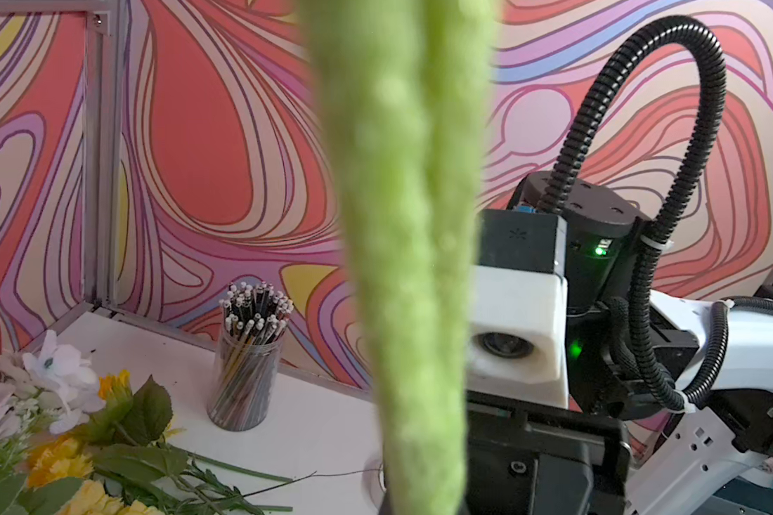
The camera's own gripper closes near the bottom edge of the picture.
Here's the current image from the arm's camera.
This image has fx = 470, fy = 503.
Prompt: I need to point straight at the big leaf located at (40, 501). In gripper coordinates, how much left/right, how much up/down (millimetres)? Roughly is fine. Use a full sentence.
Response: The alignment correction needed for the big leaf located at (40, 501) in the gripper's frame is 240 mm to the left and 184 mm down.

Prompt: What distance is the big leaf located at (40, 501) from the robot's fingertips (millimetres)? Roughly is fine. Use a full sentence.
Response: The big leaf located at (40, 501) sits 332 mm from the gripper's fingertips.

